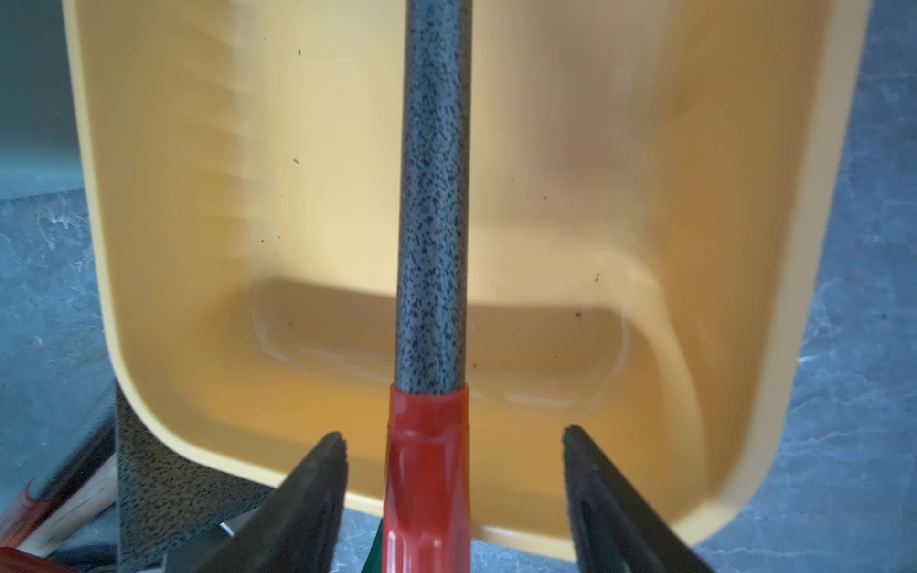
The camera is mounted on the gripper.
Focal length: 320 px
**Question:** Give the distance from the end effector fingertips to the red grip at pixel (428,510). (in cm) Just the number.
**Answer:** 2.0

